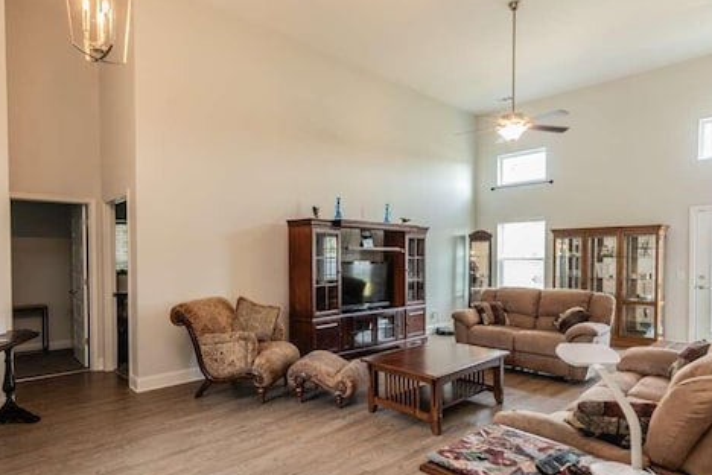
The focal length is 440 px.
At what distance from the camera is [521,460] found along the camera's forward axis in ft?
5.44

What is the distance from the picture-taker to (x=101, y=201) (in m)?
5.19

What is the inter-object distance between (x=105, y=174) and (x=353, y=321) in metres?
3.60

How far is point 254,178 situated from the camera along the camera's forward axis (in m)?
5.32

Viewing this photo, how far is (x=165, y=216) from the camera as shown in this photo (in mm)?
4488

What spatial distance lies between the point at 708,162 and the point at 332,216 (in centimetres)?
535

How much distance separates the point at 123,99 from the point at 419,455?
452cm

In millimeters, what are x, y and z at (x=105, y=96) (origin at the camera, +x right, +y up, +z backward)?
(-3028, 1693, -5078)

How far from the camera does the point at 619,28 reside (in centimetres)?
579

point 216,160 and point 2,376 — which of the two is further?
point 216,160

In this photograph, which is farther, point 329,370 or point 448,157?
point 448,157

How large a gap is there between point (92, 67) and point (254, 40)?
206 cm

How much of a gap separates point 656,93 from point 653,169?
44.4 inches

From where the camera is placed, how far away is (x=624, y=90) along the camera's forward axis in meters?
7.47

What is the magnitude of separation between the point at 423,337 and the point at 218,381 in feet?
12.2

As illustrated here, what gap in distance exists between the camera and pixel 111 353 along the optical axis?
5.07 meters

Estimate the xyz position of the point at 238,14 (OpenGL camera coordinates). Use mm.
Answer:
(-1402, 2597, -5148)

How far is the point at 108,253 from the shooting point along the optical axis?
16.8 feet

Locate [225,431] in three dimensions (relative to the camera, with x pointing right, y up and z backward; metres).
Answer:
(-1.05, -1.57, -3.35)

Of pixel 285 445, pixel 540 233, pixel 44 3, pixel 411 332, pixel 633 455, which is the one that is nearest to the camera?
pixel 633 455

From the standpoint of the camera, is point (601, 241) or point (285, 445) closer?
point (285, 445)

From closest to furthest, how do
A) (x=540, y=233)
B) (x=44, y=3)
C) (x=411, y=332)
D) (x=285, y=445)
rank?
(x=285, y=445) → (x=44, y=3) → (x=411, y=332) → (x=540, y=233)

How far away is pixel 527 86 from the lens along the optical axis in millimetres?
7662
